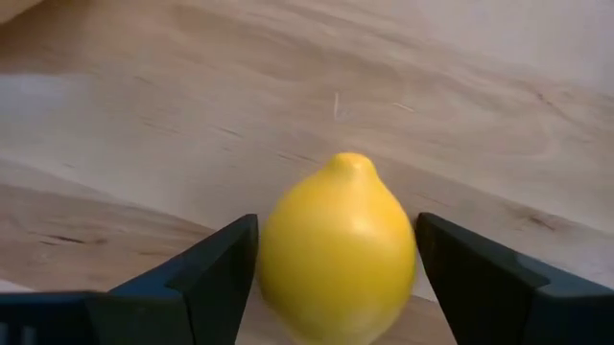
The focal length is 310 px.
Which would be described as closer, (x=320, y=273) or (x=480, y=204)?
(x=320, y=273)

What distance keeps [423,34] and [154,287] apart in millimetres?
105

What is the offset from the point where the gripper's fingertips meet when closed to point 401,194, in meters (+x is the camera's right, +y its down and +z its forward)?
(0.020, -0.012, 0.001)

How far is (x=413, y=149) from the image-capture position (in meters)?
0.108

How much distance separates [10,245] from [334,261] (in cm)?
12.1

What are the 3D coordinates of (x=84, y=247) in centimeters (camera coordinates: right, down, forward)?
(-8.5, 2.7, 11.5)

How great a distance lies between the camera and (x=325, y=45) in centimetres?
10.5

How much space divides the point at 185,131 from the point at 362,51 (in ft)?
0.218

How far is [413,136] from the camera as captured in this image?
0.108 m

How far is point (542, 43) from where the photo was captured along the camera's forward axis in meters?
0.103

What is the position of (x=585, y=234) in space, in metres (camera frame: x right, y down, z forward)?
(0.096, 0.021, 0.110)

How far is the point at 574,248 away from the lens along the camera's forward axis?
111 mm

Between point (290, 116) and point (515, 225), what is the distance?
88 millimetres

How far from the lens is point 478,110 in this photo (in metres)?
0.106

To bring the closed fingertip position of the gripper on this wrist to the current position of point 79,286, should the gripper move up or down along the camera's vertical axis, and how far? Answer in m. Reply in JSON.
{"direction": "down", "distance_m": 0.023}

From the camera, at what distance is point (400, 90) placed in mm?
106

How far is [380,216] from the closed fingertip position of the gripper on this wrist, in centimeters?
1.9

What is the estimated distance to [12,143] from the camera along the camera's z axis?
111 mm

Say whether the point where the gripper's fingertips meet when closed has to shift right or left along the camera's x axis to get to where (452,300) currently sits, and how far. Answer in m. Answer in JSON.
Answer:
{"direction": "right", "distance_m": 0.028}

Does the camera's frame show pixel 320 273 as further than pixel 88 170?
No

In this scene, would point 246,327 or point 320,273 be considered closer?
point 320,273

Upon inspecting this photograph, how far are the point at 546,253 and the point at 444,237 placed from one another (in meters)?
0.053

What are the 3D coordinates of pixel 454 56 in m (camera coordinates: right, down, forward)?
(0.047, -0.040, 0.104)

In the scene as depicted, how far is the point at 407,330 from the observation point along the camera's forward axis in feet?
0.379

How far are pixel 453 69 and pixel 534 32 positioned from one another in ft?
0.095
